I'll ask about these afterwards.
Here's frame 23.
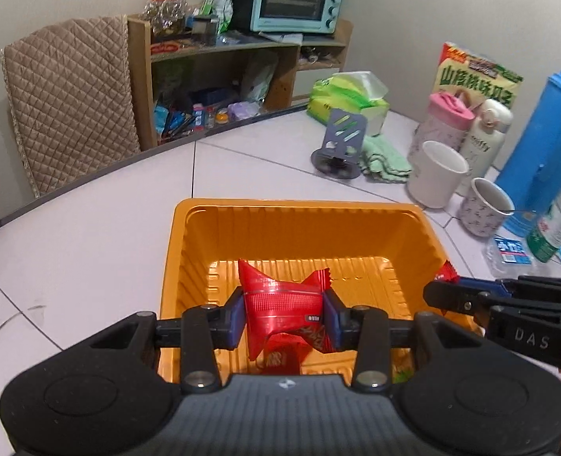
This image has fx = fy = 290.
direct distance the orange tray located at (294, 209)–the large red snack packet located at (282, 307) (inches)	6.7
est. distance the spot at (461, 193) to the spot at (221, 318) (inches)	20.6
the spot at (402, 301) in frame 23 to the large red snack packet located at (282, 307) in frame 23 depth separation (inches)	6.9
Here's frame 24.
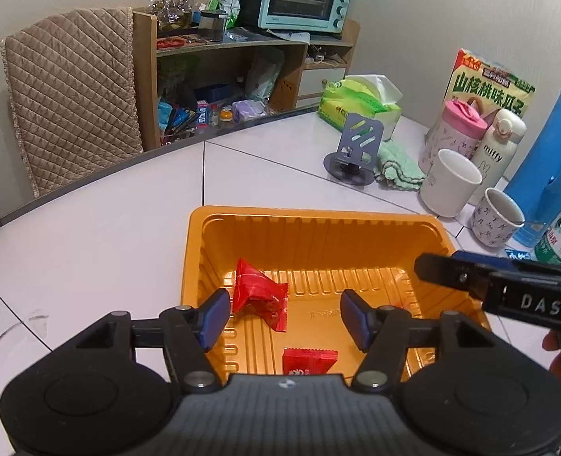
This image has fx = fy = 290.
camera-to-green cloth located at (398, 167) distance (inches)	17.2
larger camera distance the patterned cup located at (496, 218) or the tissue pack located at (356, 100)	tissue pack
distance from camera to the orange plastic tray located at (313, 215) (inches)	11.2
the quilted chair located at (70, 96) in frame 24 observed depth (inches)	26.0
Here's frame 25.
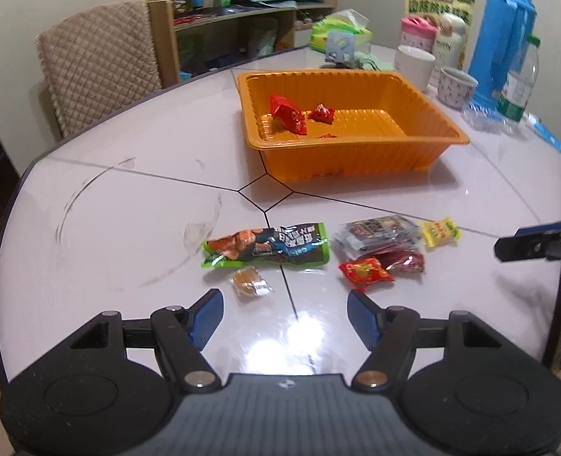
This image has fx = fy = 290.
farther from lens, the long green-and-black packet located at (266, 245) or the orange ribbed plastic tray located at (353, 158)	orange ribbed plastic tray
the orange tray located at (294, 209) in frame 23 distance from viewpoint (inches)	11.7
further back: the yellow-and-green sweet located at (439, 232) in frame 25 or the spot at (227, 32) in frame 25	spot at (227, 32) in frame 25
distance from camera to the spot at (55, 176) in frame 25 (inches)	14.1
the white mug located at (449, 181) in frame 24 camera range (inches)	14.9
